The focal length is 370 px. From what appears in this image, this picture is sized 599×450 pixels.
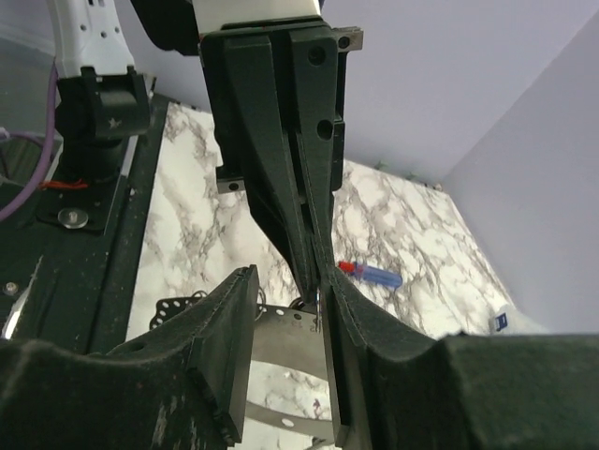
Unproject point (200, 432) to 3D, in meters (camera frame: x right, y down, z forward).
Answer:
(-0.023, 0.045, 0.081)

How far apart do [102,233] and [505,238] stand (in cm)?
77.9

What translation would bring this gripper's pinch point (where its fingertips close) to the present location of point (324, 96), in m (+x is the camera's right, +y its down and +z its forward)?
(0.016, -0.080, 0.019)

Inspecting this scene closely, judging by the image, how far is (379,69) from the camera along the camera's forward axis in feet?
2.423

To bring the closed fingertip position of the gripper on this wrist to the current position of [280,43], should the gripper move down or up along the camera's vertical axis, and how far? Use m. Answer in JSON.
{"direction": "up", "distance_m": 0.102}

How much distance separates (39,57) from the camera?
0.574 meters

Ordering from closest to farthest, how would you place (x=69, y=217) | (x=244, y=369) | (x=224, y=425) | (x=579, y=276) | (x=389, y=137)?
(x=224, y=425), (x=244, y=369), (x=69, y=217), (x=579, y=276), (x=389, y=137)

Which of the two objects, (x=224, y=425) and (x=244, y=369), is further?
(x=244, y=369)

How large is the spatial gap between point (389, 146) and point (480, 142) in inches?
9.14

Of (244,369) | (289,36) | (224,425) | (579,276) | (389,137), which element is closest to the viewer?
(224,425)

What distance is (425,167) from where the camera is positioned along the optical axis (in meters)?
0.954

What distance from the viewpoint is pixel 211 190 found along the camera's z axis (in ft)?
1.837

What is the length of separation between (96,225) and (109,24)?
0.217 m

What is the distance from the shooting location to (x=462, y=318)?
2.089ft

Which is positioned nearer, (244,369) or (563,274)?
(244,369)

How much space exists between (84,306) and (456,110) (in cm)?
81.8

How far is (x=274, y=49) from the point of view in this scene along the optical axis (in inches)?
6.45

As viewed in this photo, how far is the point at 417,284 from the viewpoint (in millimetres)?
642

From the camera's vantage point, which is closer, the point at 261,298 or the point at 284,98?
the point at 284,98

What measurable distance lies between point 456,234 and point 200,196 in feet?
1.899

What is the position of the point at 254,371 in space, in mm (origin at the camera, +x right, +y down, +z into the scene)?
(-53, 159, 403)

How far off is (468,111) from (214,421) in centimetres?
91.0

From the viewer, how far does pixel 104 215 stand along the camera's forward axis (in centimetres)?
44.1

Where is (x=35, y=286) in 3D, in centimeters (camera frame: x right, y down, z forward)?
(-26.3, 5.8, 35.7)

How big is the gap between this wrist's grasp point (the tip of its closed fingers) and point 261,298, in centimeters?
33.0

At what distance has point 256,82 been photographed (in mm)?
161

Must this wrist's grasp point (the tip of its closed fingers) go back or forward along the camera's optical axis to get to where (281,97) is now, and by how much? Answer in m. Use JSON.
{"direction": "forward", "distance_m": 0.022}
